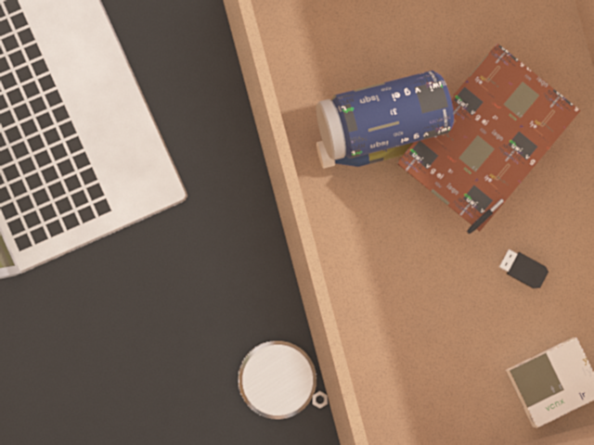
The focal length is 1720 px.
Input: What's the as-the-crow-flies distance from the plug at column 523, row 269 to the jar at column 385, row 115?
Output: Just about 0.8 ft.
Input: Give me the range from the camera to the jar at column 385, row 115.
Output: About 5.9 ft from the camera.
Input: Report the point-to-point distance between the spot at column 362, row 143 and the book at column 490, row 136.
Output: ~0.5 ft
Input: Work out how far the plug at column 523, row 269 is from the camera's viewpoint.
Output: Around 6.3 ft.
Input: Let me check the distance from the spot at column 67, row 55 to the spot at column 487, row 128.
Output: 1.6 ft
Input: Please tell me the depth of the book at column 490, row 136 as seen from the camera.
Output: I'd estimate 6.2 ft.
